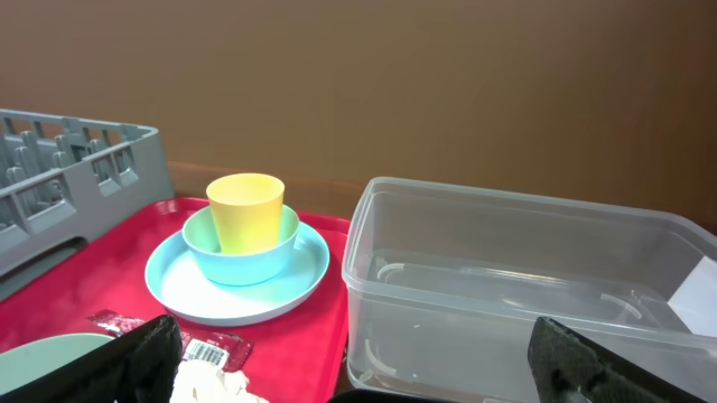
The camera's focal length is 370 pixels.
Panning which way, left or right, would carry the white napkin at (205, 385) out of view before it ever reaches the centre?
Right

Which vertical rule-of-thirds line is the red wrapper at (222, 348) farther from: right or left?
Right

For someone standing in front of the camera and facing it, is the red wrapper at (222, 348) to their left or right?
Right

